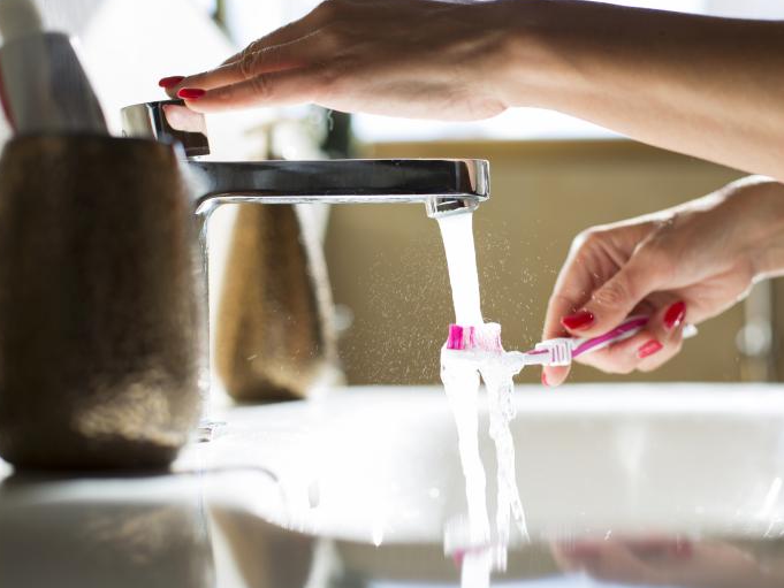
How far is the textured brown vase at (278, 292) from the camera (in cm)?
65.8
